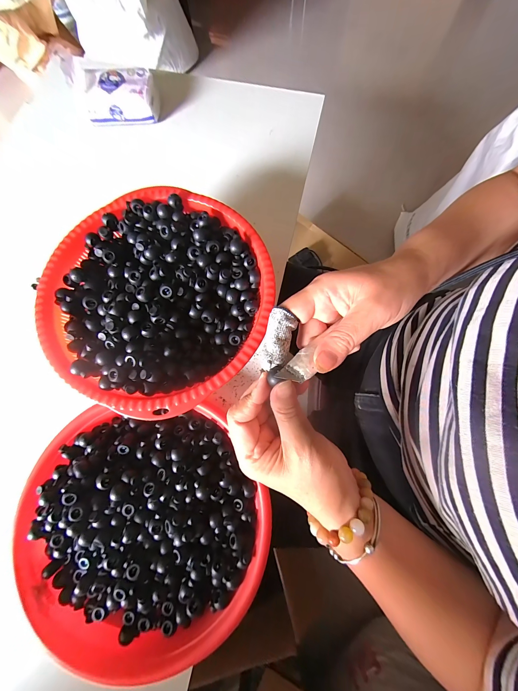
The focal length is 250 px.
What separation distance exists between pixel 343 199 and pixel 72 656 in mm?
1309

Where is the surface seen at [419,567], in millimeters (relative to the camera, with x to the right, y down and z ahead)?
(129, 178, 201)

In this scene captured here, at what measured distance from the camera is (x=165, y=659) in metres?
0.227

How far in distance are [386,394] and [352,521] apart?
15.6cm

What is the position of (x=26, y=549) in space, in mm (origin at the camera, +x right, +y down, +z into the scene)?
(-230, 202, 248)

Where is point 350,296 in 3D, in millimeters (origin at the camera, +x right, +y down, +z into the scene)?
(66, -35, 180)

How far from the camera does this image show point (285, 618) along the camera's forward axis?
51.3 cm

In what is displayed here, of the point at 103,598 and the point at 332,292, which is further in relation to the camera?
the point at 103,598

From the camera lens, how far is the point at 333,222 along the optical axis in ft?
3.147

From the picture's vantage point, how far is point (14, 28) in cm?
89.3

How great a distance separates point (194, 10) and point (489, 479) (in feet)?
7.688

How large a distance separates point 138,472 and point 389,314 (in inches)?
10.77

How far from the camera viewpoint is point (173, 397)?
0.740 feet

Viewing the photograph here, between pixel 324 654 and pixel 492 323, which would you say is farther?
pixel 324 654

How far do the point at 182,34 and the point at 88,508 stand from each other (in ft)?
5.697

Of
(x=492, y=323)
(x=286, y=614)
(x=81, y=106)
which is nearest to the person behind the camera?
(x=492, y=323)

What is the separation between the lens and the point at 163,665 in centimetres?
22.4

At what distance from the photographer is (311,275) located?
43.1cm

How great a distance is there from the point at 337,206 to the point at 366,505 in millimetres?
1131

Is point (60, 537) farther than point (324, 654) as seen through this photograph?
No

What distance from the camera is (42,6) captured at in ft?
3.175

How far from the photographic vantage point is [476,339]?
17.3 cm

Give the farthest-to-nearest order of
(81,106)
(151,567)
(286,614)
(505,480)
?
(286,614), (81,106), (151,567), (505,480)
